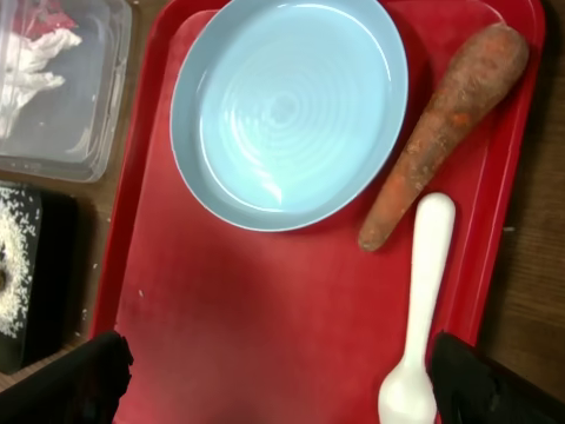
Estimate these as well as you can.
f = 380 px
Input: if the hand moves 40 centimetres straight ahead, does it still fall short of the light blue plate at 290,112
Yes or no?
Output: No
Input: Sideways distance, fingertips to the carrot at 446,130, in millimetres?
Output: Right 93 millimetres
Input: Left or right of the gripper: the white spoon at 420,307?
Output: Right
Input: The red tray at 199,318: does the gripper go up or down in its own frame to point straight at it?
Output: Down
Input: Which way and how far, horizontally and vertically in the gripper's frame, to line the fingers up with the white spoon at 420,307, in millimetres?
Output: Right 86 millimetres; down 78 millimetres
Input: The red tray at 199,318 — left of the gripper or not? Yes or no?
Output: Yes
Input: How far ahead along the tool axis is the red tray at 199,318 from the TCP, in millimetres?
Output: ~175 millimetres
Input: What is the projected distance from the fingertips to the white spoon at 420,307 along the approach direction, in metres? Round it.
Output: ~0.11 metres
